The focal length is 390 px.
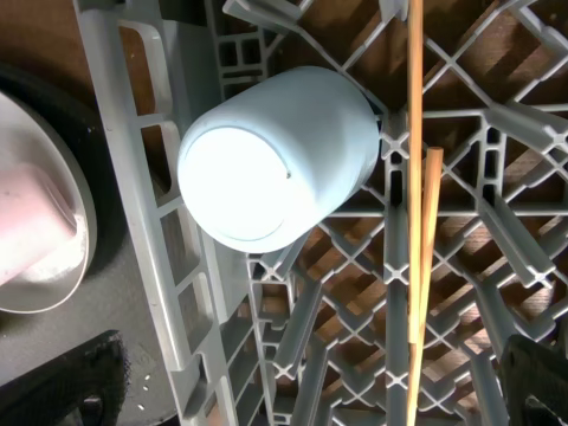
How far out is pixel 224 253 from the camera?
0.744 ft

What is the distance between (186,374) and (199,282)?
0.156ft

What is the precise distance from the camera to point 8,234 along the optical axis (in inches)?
9.64

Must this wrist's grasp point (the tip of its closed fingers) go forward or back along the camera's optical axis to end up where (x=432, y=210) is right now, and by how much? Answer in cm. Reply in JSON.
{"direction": "forward", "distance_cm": 6.2}

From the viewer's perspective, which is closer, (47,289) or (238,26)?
(238,26)

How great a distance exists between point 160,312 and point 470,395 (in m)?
0.219

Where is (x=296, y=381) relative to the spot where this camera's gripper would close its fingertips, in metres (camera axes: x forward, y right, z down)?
(0.210, 0.004, 0.100)

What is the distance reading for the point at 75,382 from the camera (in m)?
0.078

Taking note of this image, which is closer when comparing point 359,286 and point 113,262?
point 359,286

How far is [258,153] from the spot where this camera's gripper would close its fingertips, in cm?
6.8

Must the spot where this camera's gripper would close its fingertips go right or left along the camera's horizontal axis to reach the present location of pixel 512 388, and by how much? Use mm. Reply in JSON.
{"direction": "right", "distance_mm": 48}

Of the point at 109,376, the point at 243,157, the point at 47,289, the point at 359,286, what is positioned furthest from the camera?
the point at 47,289

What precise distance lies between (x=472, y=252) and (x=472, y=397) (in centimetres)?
11.0

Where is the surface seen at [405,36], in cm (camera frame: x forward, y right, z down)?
(19.8, 6.4, -9.4)

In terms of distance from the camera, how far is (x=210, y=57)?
211mm

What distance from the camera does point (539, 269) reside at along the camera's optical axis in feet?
0.444

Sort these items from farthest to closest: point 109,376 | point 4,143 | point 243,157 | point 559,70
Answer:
point 4,143 → point 559,70 → point 243,157 → point 109,376

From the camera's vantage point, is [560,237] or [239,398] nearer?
[560,237]

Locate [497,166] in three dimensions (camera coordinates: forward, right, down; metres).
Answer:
(0.198, 0.115, -0.025)

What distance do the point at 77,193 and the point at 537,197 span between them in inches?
11.32

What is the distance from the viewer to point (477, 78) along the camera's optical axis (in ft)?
0.645

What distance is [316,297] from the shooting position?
0.768 ft

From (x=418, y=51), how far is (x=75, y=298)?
1.073 ft

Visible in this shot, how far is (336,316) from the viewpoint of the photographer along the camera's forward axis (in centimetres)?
25.0

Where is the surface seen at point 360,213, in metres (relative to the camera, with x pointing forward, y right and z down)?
(0.225, 0.045, 0.000)

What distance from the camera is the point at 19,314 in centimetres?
36.0

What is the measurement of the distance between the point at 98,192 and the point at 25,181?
0.045 m
